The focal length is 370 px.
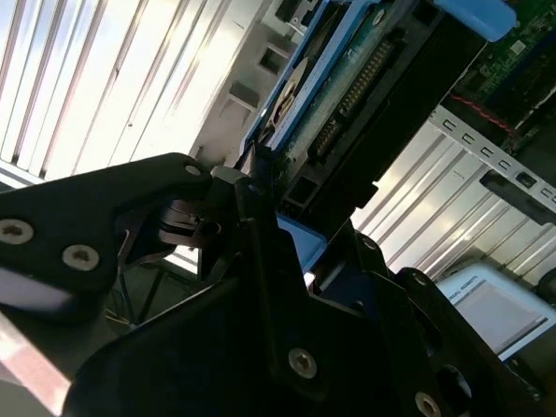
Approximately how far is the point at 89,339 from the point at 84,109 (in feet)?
1.584

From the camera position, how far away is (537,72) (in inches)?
15.73

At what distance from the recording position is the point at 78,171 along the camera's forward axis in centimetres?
51.8

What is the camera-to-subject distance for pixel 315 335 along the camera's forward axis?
0.076 meters

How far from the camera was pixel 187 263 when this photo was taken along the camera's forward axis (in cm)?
59.5

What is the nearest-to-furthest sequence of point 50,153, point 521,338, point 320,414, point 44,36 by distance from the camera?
point 320,414
point 44,36
point 50,153
point 521,338

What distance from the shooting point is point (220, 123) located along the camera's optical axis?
471 millimetres

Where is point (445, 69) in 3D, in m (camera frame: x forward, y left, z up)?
(0.108, -0.049, 0.041)

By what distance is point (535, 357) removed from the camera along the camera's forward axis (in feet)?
6.309

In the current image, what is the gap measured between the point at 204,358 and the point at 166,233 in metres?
0.050

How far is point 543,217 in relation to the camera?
1.242ft

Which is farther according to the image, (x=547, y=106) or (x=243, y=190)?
(x=547, y=106)

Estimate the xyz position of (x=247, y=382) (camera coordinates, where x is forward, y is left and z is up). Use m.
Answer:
(0.066, 0.006, -0.031)

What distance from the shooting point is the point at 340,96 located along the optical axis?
12.0cm

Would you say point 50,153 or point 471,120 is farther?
point 50,153

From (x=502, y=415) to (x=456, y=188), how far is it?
1.620 ft

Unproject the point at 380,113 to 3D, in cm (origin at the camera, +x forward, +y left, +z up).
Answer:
(11.6, -3.2, 3.0)

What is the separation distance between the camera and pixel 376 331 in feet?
0.300

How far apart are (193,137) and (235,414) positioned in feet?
1.514

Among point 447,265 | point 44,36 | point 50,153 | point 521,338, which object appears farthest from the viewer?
point 521,338

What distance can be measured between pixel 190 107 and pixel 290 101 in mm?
320

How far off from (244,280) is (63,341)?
39 millimetres

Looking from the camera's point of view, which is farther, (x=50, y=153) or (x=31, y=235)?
(x=50, y=153)
